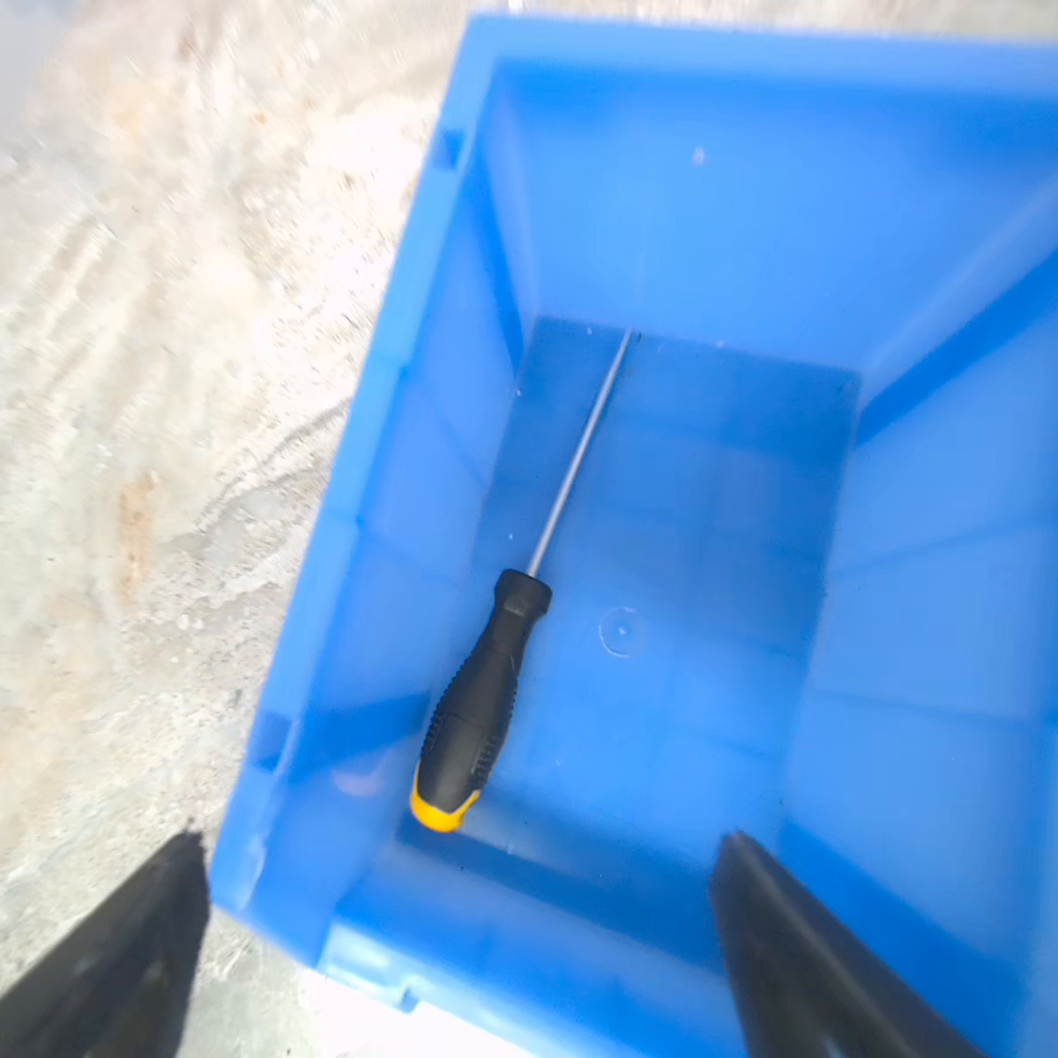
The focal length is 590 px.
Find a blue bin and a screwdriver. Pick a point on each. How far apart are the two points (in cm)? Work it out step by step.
Blue bin: pixel (392, 365), depth ≈ 13.8 cm
Screwdriver: pixel (487, 696), depth ≈ 21.0 cm
Difference across the image ≈ 9.3 cm
Depth difference = 21.0 - 13.8 = 7.2 cm
Straight-line distance = sqrt(difference across the image^2 + depth difference^2) = sqrt(9.3^2 + 7.2^2) = 11.8 cm
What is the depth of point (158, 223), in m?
0.301
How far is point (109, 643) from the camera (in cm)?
26.1
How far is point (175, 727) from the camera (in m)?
0.249
